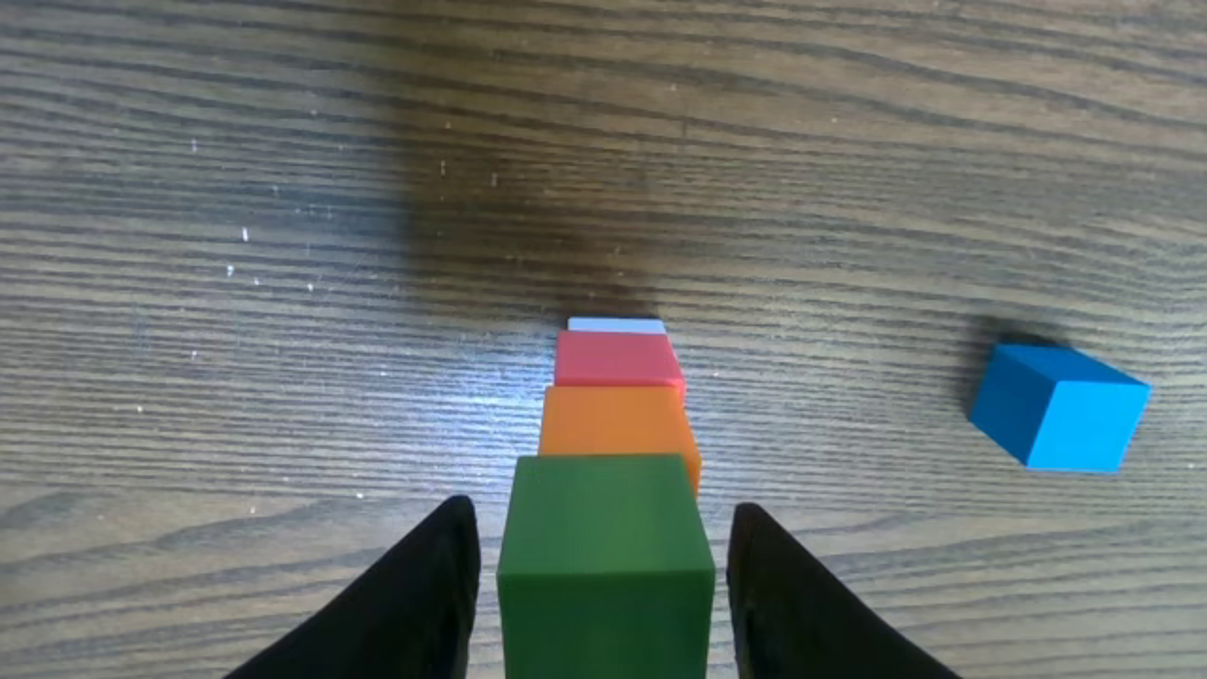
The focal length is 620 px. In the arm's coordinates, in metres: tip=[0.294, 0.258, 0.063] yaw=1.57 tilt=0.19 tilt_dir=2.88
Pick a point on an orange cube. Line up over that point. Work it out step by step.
Orange cube: at (613, 419)
Going straight down, the gripper lands at: (602, 535)
Error right in the picture ≈ 0.002 m
Error up in the picture ≈ 0.016 m
Picture right, in the arm's axes = (cos(yaw), sin(yaw)) = (cos(1.57), sin(1.57)) = (0.001, 1.000)
Picture up, in the arm's axes = (-sin(yaw), cos(yaw)) = (-1.000, 0.001)
Move = error right × picture right + error up × picture up = 0.002 × (0.001, 1.000) + 0.016 × (-1.000, 0.001) = (-0.016, 0.002) m
Goal = tip + move = (0.294, 0.258) + (-0.016, 0.002) = (0.278, 0.260) m
Length of the move = √((-0.016)² + 0.002²) = 0.016 m
Lined up before moving (within 0.02 m)? 0.016 < 0.02, so yes
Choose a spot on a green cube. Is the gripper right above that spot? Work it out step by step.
Green cube: at (604, 547)
Going straight down, the gripper lands at: (602, 535)
Error right in the picture ≈ -0.001 m
Error up in the picture ≈ 0.013 m
Picture right, in the arm's axes = (cos(yaw), sin(yaw)) = (cos(1.57), sin(1.57)) = (0.001, 1.000)
Picture up, in the arm's axes = (-sin(yaw), cos(yaw)) = (-1.000, 0.001)
Move = error right × picture right + error up × picture up = -0.001 × (0.001, 1.000) + 0.013 × (-1.000, 0.001) = (-0.013, -0.001) m
Goal = tip + move = (0.294, 0.258) + (-0.013, -0.001) = (0.281, 0.257) m
Length of the move = √((-0.013)² + (-0.001)²) = 0.013 m
Lined up (within 0.02 m)? 0.013 < 0.02, so yes
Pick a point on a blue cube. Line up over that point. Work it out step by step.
Blue cube: at (1055, 400)
Going straight down, the gripper lands at: (602, 535)
Error right in the picture ≈ 0.117 m
Error up in the picture ≈ 0.001 m
Picture right, in the arm's axes = (cos(yaw), sin(yaw)) = (cos(1.57), sin(1.57)) = (0.001, 1.000)
Picture up, in the arm's axes = (-sin(yaw), cos(yaw)) = (-1.000, 0.001)
Move = error right × picture right + error up × picture up = 0.117 × (0.001, 1.000) + 0.001 × (-1.000, 0.001) = (-0.001, 0.117) m
Goal = tip + move = (0.294, 0.258) + (-0.001, 0.117) = (0.293, 0.375) m
Length of the move = √((-0.001)² + 0.117²) = 0.117 m
Lined up before moving (within 0.02 m)? 0.117 ≥ 0.02, so no
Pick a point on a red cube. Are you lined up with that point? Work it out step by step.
Red cube: at (615, 355)
Going straight down, the gripper lands at: (602, 535)
Error right in the picture ≈ 0.004 m
Error up in the picture ≈ 0.017 m
Picture right, in the arm's axes = (cos(yaw), sin(yaw)) = (cos(1.57), sin(1.57)) = (0.001, 1.000)
Picture up, in the arm's axes = (-sin(yaw), cos(yaw)) = (-1.000, 0.001)
Move = error right × picture right + error up × picture up = 0.004 × (0.001, 1.000) + 0.017 × (-1.000, 0.001) = (-0.017, 0.004) m
Goal = tip + move = (0.294, 0.258) + (-0.017, 0.004) = (0.277, 0.262) m
Length of the move = √((-0.017)² + 0.004²) = 0.017 m
Lined up (within 0.02 m)? 0.017 < 0.02, so yes
